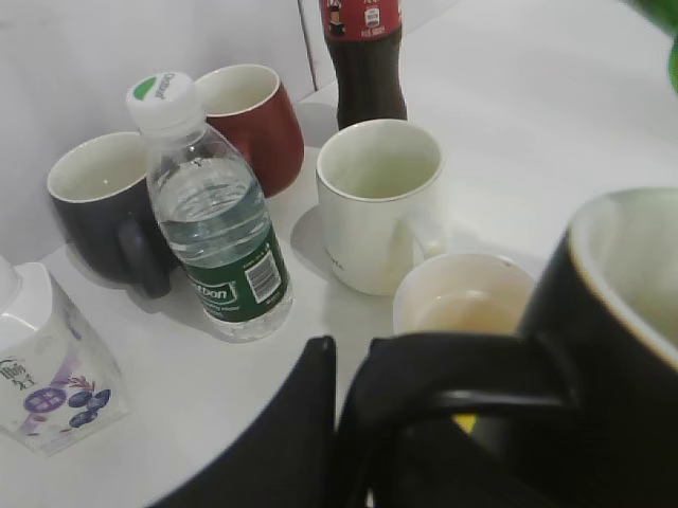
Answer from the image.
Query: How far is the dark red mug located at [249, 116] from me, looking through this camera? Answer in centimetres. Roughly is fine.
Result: 40
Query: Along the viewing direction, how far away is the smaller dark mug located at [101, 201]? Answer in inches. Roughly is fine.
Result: 13
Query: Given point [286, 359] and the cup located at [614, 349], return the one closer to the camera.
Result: cup located at [614, 349]
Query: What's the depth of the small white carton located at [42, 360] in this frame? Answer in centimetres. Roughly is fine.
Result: 26
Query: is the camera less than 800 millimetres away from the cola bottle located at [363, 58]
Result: yes
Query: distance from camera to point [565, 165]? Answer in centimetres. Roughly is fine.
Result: 42
